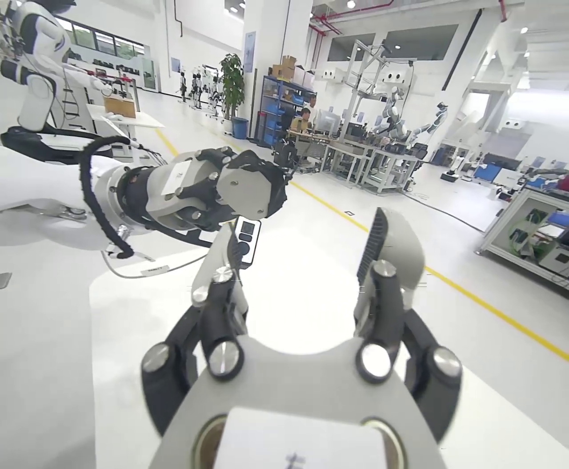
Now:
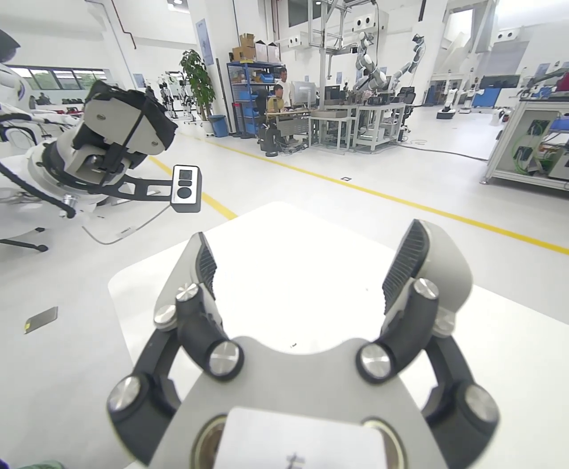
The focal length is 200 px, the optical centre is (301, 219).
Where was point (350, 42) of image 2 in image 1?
[380, 90]
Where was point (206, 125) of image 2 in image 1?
[226, 124]
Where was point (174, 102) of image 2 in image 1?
[202, 93]
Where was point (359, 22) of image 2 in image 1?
[390, 75]
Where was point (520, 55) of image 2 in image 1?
[522, 144]
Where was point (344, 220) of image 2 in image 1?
[341, 255]
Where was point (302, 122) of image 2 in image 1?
[319, 148]
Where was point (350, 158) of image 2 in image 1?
[356, 193]
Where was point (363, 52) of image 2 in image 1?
[392, 103]
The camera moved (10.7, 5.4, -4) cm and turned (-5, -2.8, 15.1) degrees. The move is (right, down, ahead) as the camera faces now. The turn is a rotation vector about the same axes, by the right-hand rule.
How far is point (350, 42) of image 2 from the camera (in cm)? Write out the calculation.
Match in image 1: (380, 90)
Lens distortion: small
With the camera's turn undone = (380, 90) rotated by (5, 2.8, -15.1) degrees = (355, 42)
Disparity in x = 355 − 350 = 5 px, too small to triangulate
Depth ≈ 397.8 cm
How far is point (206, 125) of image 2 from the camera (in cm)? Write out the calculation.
Match in image 1: (226, 124)
Lens distortion: small
With the camera's turn undone = (226, 124) rotated by (5, 2.8, -15.1) degrees = (209, 127)
Disparity in x = 209 − 206 = 3 px, too small to triangulate
Depth ≈ 529.2 cm
